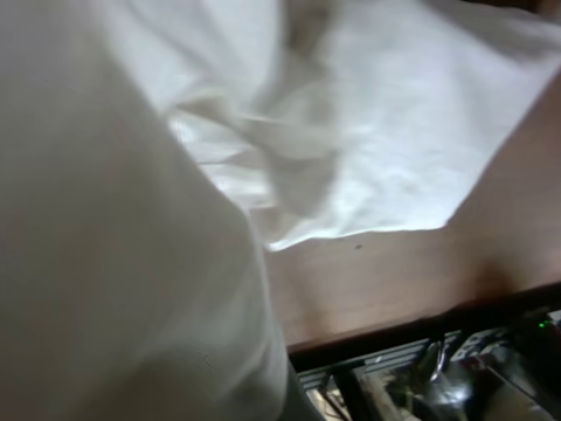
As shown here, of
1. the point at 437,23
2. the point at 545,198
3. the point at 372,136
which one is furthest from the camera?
the point at 545,198

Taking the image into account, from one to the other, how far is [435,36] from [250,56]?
97 mm

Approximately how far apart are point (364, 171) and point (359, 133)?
0.026 meters

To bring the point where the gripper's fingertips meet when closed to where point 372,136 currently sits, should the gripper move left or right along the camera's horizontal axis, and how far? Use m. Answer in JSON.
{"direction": "right", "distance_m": 0.060}

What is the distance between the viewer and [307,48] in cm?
18.3

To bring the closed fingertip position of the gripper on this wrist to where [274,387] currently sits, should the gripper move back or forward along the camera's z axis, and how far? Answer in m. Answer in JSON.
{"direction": "back", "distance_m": 0.031}

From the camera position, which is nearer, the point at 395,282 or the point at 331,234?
the point at 331,234

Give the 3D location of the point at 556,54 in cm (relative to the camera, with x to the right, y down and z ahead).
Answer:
(16.3, -9.2, 23.5)

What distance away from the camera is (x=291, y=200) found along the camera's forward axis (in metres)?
0.233

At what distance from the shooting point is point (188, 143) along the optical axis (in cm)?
19.2

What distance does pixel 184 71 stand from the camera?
6.66 inches

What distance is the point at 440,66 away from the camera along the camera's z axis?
0.207 m

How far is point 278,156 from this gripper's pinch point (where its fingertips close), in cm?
13.9

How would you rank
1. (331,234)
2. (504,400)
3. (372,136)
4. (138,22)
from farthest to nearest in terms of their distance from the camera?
(504,400), (331,234), (372,136), (138,22)

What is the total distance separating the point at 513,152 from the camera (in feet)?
0.954

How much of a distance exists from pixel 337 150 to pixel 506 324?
39.1cm

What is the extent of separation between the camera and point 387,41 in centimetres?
19.2

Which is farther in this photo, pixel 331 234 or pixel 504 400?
pixel 504 400

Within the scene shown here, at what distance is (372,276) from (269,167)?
0.176m

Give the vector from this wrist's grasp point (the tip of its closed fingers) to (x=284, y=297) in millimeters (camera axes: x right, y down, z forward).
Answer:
(11, 40, 228)

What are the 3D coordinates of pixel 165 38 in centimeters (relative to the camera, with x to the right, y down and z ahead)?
(-4.9, -7.3, 15.8)

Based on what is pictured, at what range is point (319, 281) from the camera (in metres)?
0.323

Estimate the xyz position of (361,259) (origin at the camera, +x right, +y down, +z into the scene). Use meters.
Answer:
(0.067, 0.040, 0.321)

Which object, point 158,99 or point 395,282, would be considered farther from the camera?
point 395,282

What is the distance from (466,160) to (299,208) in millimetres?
116

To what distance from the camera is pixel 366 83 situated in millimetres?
202

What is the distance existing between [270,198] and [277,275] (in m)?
0.090
